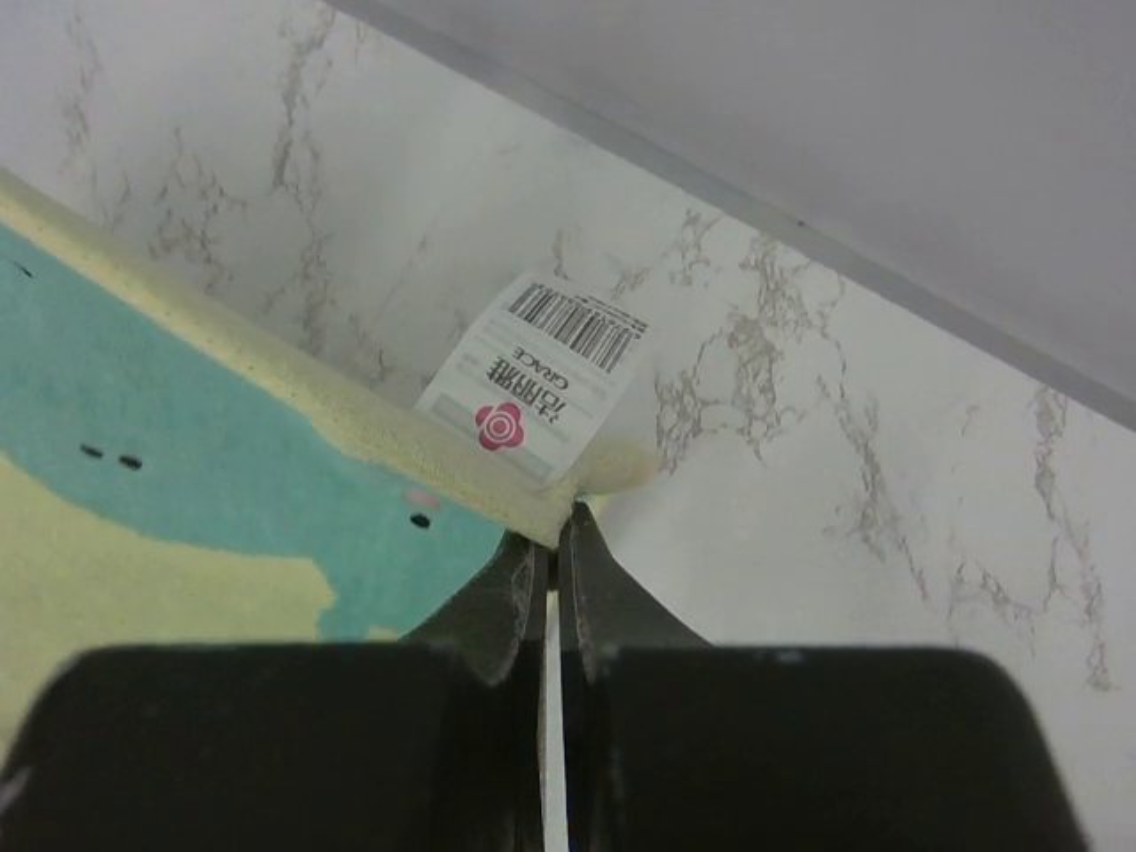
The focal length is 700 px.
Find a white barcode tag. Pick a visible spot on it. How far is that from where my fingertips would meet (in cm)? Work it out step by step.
Where the fingertips would meet: pixel (555, 524), depth ≈ 14.9 cm
White barcode tag: pixel (542, 364), depth ≈ 13.0 cm
Forward = object depth − fingertip depth = 13.0 − 14.9 = -1.9 cm
Right of the fingertips ≈ -0.2 cm
Down from the fingertips ≈ -3.2 cm
Straight-line distance = √(forward² + right² + down²) = √((-1.9)² + (-0.2)² + (-3.2)²) = 3.7 cm
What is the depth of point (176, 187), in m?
0.327
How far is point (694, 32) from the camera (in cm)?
28.8
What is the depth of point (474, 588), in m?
0.099
